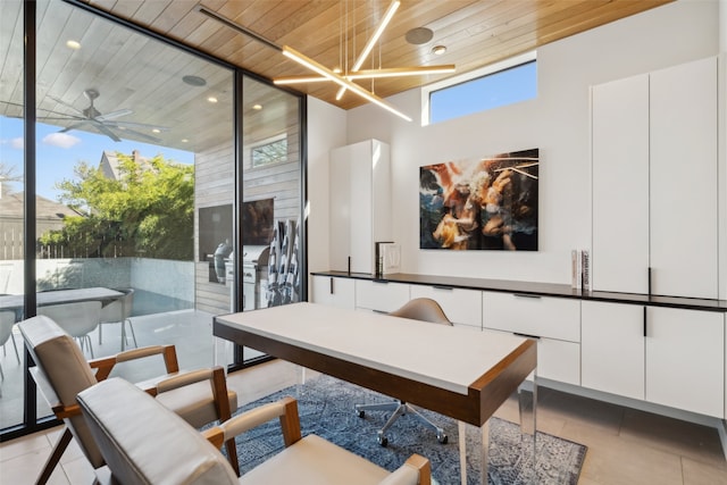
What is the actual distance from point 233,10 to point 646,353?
3.80 m

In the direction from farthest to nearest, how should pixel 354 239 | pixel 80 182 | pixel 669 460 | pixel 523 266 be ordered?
pixel 354 239 > pixel 523 266 > pixel 80 182 > pixel 669 460

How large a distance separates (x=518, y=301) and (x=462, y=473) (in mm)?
1673

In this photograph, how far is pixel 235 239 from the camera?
3684 millimetres

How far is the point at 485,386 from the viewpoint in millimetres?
1244

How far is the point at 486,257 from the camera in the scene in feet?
11.7

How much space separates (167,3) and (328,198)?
2524 millimetres

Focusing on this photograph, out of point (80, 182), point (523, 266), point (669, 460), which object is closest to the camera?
point (669, 460)

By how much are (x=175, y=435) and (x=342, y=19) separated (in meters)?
3.03

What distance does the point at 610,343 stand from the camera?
2.43 meters

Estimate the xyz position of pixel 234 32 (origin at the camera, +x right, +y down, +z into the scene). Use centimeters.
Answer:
(-109, -177, 299)

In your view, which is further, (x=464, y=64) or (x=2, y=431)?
(x=464, y=64)

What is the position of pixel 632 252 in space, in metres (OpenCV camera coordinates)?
(1.94, 0.07, 2.55)

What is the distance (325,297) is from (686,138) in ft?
11.4

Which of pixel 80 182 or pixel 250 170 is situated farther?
pixel 250 170

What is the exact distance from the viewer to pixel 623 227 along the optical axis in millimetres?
2588

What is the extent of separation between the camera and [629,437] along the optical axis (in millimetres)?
2373

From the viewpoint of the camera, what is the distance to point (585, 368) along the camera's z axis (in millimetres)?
2541

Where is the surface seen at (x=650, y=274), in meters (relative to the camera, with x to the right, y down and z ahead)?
(2.01, 0.22, 2.48)

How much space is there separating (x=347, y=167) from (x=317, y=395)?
264 centimetres

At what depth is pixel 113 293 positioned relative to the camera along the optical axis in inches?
112

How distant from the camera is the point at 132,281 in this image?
2.94 m

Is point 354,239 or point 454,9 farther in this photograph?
point 354,239
